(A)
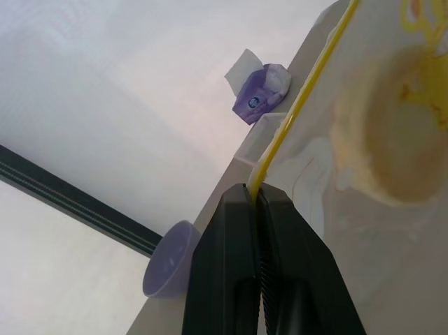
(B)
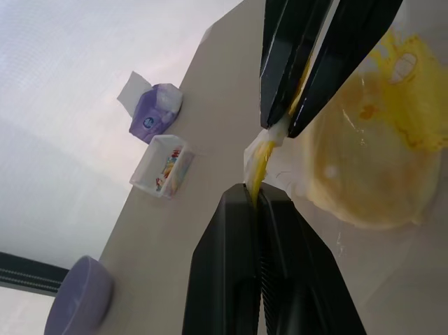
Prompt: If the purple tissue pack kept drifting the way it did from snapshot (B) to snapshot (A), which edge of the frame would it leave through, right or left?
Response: right

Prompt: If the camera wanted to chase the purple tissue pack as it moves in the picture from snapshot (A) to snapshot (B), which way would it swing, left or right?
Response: left

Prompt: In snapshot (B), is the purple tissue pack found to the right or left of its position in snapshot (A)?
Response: left

